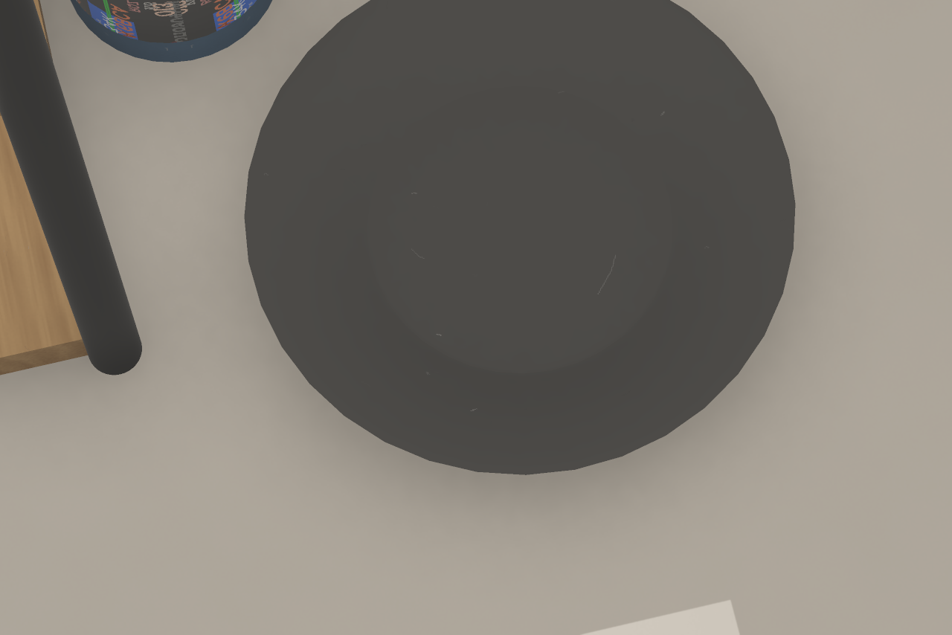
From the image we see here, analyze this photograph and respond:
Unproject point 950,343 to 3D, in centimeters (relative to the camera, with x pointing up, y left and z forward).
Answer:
(-0.8, -13.8, 109.4)

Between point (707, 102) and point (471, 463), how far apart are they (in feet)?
0.430

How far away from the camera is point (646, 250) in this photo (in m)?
1.100

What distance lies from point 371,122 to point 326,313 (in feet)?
0.203

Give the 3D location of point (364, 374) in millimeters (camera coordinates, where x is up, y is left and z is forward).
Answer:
(-16, 32, 1079)

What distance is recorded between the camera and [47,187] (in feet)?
3.112

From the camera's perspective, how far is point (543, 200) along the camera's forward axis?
1105 millimetres

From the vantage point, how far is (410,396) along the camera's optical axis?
1.078 meters

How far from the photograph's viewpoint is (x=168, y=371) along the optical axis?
1095 mm

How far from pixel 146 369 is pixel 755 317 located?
177 mm

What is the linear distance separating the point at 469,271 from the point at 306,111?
67 millimetres

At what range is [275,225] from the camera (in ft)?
3.580

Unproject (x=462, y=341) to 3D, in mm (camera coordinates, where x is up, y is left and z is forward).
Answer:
(-7, 4, 1092)

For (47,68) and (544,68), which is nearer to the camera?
(47,68)

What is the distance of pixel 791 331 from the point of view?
1.096 m

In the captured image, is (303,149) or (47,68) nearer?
(47,68)

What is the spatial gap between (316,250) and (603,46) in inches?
4.14

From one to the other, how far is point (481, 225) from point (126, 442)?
12.1 cm

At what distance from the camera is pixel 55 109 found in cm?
90.8

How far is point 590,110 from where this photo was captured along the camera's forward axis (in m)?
1.114
